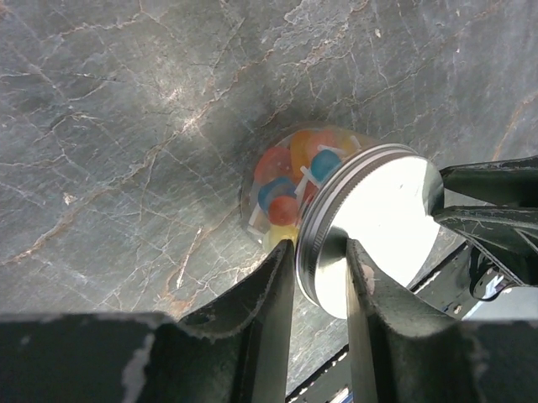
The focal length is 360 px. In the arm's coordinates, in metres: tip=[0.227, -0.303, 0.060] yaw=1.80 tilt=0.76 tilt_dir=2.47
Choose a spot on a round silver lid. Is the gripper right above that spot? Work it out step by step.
Round silver lid: at (375, 201)
Where the gripper would land: (317, 247)
Gap right in the picture ≈ 0.023 m
Gap up in the picture ≈ 0.017 m
Picture right, in the arm's axes = (cos(yaw), sin(yaw)) = (cos(1.80), sin(1.80)) = (-0.227, 0.974)
Picture up, in the arm's axes = (-sin(yaw), cos(yaw)) = (-0.974, -0.227)
Move = gap right × picture right + gap up × picture up = 0.023 × (-0.227, 0.974) + 0.017 × (-0.974, -0.227) = (-0.022, 0.019) m
Goal = tip + move = (0.227, -0.303) + (-0.022, 0.019) = (0.205, -0.284) m
Length of the move = √((-0.022)² + 0.019²) = 0.029 m
Lined up (within 0.02 m)? 0.029 ≥ 0.02, so no
